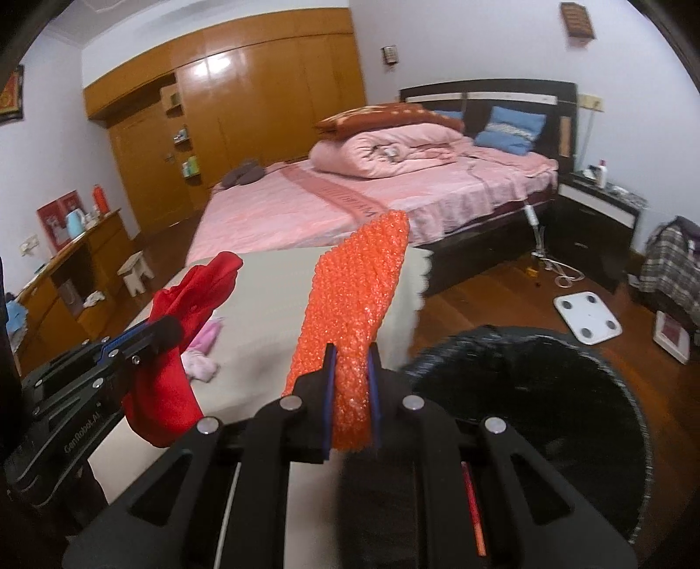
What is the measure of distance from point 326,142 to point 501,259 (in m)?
1.10

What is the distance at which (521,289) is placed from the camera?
1053 millimetres

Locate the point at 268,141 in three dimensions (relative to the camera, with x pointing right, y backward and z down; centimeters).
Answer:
(-99.2, -277.8, -175.1)

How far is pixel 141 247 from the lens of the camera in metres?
2.73

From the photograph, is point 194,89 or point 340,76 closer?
point 194,89

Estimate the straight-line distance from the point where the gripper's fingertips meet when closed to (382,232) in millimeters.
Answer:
80

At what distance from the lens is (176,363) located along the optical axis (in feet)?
0.45

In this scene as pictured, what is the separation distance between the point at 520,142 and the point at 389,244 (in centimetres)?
162.3

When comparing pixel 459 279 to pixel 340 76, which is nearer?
pixel 459 279

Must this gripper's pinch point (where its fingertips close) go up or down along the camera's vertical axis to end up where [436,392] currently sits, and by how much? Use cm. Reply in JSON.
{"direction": "down", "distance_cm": 7.3}

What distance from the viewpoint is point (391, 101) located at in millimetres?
2520

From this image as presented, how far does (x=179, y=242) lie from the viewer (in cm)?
246.8

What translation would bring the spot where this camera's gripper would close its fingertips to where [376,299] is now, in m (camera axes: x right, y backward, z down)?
(0.011, -0.002, -0.030)

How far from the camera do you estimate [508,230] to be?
1.12 m

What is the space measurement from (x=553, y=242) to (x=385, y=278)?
1.51 metres

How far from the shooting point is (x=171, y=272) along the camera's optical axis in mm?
1904

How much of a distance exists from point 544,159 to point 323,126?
50.70 inches

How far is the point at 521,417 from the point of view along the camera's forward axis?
0.883 ft

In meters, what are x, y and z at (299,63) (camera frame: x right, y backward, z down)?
(-0.624, -2.368, -2.713)

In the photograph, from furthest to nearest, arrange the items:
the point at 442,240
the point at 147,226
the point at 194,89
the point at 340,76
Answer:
the point at 147,226 → the point at 340,76 → the point at 194,89 → the point at 442,240

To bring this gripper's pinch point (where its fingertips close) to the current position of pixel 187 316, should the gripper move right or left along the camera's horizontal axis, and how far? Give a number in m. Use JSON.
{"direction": "left", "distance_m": 0.106}

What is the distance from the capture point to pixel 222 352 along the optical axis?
35.4 cm

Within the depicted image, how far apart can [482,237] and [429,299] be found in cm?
37.2

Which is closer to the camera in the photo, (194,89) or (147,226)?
(194,89)

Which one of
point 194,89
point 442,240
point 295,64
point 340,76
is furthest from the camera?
point 340,76

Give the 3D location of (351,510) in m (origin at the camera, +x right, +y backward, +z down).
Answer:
(0.001, -0.156, 0.175)

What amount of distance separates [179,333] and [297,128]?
3.38m
